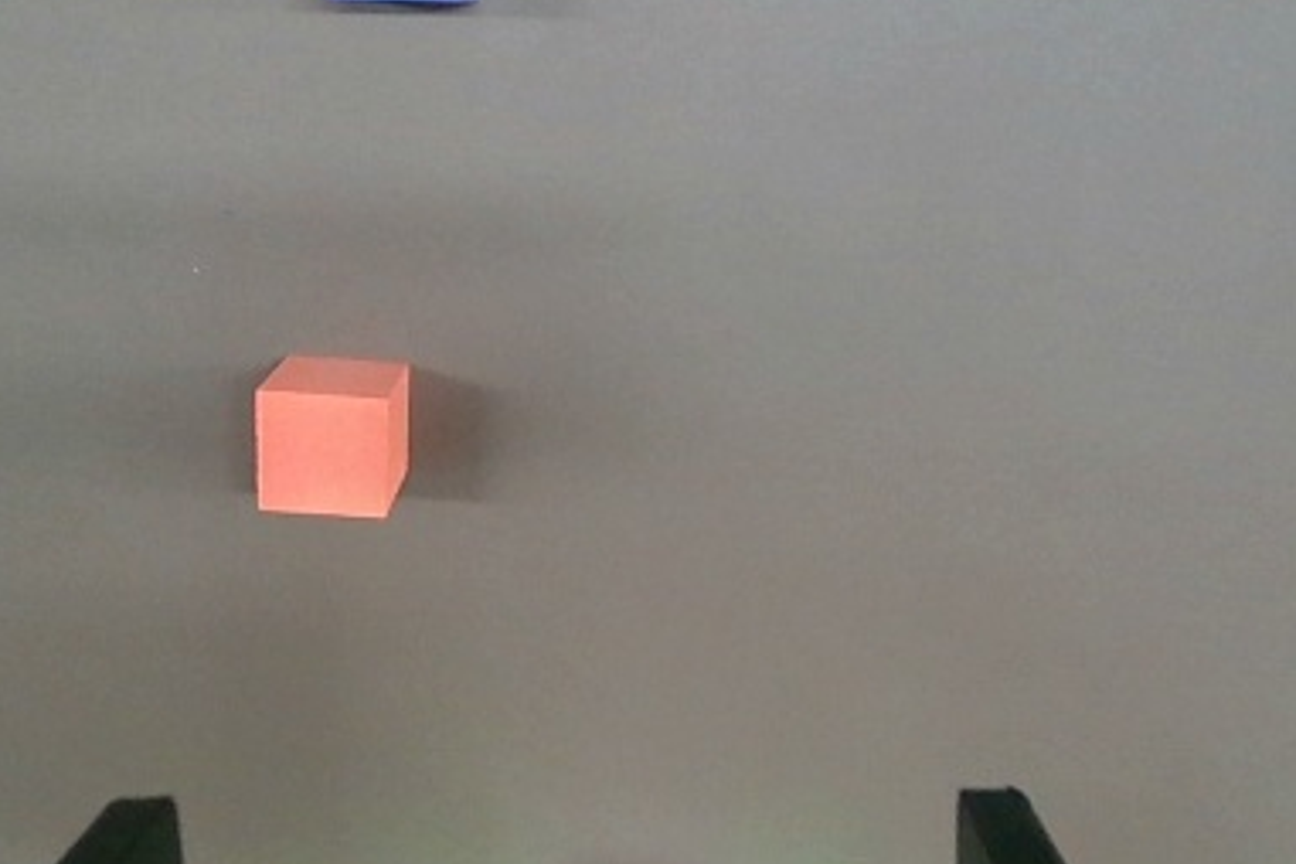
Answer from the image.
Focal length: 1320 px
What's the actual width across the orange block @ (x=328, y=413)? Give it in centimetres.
The breadth of the orange block @ (x=328, y=413) is about 7 cm.
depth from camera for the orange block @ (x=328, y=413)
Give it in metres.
The distance from the camera to the orange block @ (x=328, y=413) is 0.61 m.
